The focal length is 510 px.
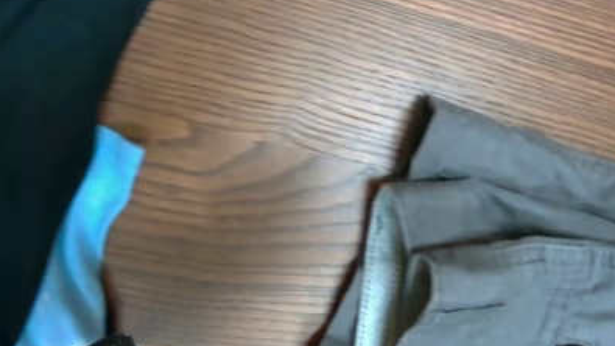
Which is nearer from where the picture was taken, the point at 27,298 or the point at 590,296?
the point at 27,298

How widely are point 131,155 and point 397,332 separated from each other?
0.168 meters

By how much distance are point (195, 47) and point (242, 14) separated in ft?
0.098

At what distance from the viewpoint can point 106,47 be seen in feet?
0.837

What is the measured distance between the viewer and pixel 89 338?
257 mm

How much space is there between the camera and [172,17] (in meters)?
0.269

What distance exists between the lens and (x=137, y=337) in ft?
0.917

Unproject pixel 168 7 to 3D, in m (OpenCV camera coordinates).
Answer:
(-0.071, -0.086, 0.269)

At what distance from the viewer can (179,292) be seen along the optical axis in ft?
0.917

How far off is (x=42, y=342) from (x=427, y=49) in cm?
24.9

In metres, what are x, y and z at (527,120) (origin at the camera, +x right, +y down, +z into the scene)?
(0.129, -0.031, 0.289)

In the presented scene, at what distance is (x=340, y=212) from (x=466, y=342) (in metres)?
0.100

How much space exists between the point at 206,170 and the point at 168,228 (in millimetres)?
37

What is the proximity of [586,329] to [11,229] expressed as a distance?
1.015 feet

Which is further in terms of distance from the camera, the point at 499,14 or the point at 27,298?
the point at 499,14

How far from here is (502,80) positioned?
0.285 metres

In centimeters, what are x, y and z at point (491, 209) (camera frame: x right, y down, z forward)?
(10.4, 2.1, 27.8)

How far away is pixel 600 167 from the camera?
28.2 cm

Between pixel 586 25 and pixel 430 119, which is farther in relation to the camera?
pixel 586 25

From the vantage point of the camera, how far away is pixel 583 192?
287mm

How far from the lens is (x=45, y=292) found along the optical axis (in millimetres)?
254
